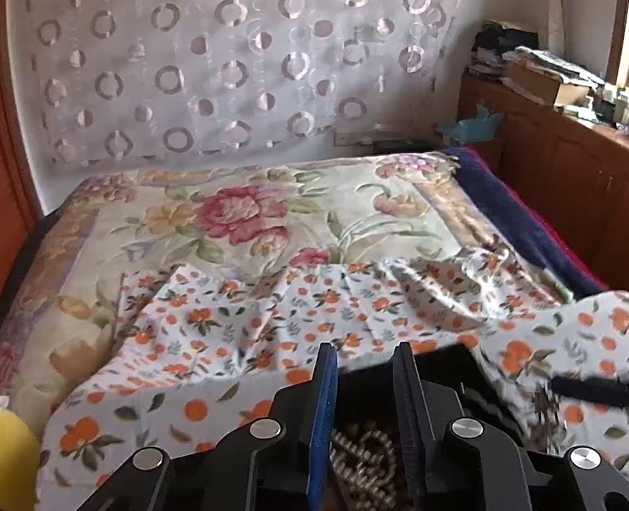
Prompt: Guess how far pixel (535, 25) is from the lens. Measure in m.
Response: about 1.63 m

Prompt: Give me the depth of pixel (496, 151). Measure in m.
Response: about 1.76 m

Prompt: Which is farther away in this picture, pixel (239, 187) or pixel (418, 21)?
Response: pixel (418, 21)

